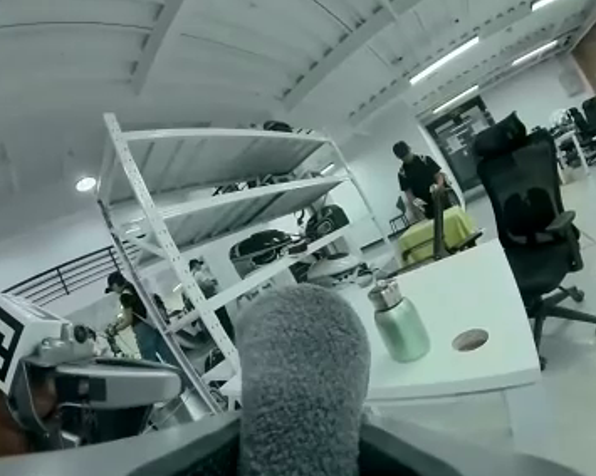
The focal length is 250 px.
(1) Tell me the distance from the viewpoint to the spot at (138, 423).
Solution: 0.160m
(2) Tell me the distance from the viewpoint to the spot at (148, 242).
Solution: 1.079m
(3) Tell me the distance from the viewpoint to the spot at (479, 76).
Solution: 4.684m
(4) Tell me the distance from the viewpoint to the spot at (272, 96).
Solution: 3.113m
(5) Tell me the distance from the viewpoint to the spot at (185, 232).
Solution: 1.385m
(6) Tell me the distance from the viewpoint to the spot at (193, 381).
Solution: 1.218m
